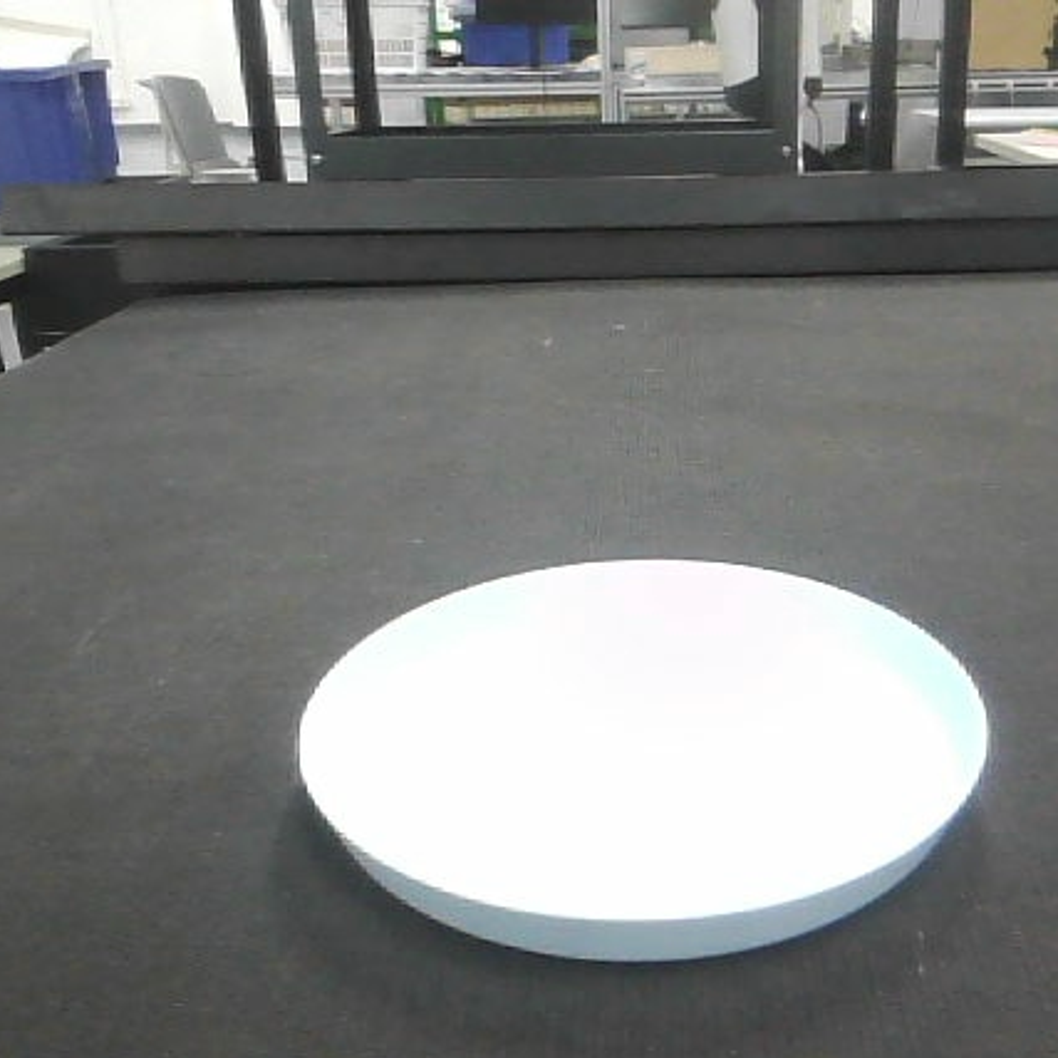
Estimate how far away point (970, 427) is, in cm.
63.2
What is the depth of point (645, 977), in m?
0.265
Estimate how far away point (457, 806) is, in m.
0.320
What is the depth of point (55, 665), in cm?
40.7
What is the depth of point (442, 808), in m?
0.319
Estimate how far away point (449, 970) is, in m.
0.270
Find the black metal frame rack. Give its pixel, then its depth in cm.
(370, 149), 175.2 cm
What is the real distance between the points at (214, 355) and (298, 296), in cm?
20.7
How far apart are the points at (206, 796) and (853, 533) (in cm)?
28.1
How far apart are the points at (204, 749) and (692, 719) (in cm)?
14.3
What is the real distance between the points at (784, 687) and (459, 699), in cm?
10.0
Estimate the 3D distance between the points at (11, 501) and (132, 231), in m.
0.524
